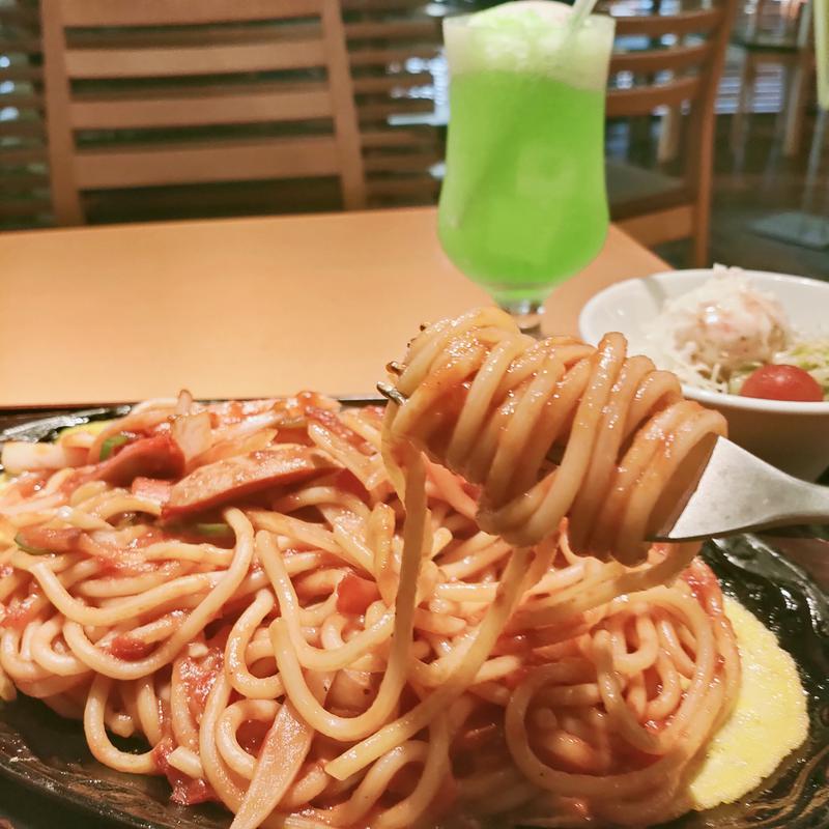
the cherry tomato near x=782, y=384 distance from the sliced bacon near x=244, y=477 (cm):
19
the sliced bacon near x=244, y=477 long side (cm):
5
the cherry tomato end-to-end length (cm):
3
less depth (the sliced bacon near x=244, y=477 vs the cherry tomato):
sliced bacon
